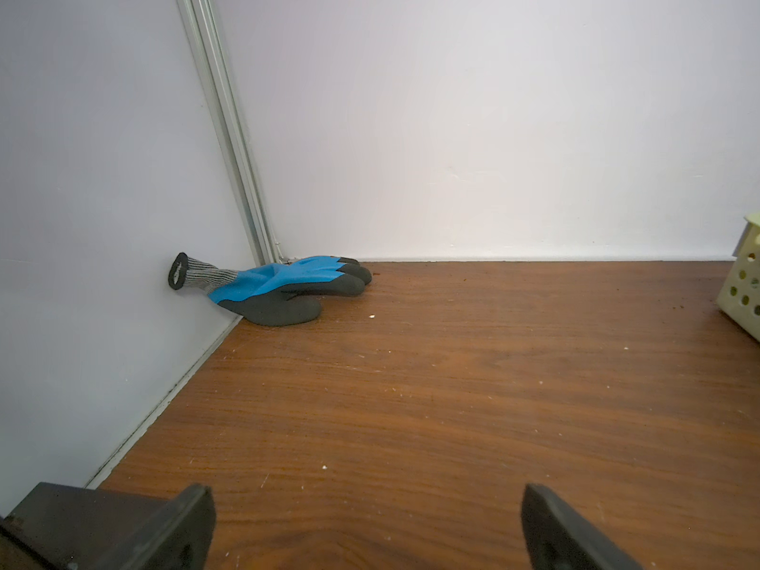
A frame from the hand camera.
What side-to-side motion aligns the claw with the blue glove at (x=290, y=291), in centimeters?
=> 8.8 cm to the left
What is the forward (approach-axis) distance from the jaw tips to the blue glove at (x=290, y=291), in centimeters?
=> approximately 30.0 cm
